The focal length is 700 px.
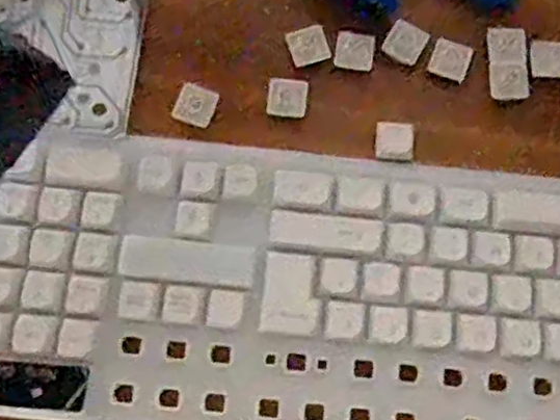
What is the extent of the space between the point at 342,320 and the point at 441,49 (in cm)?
13.9

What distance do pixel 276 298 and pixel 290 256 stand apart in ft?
0.064

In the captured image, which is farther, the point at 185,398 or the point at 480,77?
the point at 480,77

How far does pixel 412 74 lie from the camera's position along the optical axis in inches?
13.08

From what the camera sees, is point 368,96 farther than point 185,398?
Yes

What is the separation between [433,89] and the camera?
331 mm

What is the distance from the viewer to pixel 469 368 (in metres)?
0.291

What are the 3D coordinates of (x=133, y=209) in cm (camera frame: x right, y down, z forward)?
(-6.5, 0.0, 31.0)

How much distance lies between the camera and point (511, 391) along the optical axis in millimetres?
288

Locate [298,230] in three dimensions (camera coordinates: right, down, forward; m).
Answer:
(0.008, 0.009, 0.306)

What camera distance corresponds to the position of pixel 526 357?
291mm

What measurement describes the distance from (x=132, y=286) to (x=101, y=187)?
0.154ft

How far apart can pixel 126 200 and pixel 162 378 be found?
3.14 inches

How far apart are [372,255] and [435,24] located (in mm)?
118

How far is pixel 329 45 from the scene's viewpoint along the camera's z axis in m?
0.335

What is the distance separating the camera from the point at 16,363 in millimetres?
291

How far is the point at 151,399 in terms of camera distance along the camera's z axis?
0.950 ft

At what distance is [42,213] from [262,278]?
0.330 ft

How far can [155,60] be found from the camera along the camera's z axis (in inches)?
13.15

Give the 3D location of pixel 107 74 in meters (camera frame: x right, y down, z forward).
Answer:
(-0.080, -0.063, 0.330)
